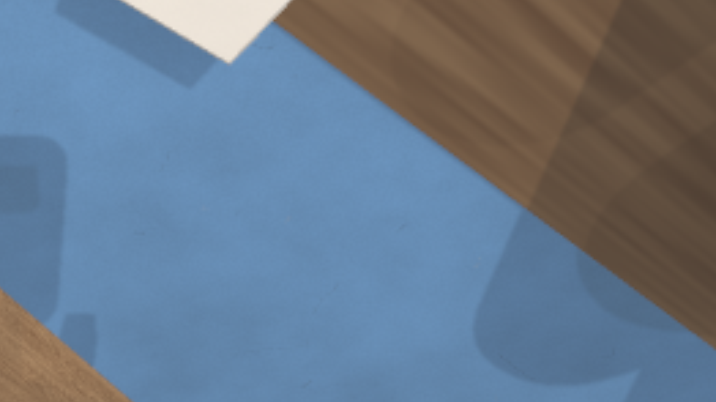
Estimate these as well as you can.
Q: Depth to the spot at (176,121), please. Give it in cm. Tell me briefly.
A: Seen from the camera, the spot at (176,121) lies at a depth of 25.1 cm.
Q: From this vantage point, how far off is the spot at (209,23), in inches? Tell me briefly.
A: Seen from the camera, the spot at (209,23) lies at a depth of 7.5 in.
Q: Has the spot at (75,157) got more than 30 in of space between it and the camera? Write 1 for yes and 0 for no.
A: 0
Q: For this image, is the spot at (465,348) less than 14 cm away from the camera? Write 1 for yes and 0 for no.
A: 0
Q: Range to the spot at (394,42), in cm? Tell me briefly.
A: The distance between the lens and the spot at (394,42) is 23.9 cm.
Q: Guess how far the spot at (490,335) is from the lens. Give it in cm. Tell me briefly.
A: The estimated depth of the spot at (490,335) from the camera is 32.3 cm.
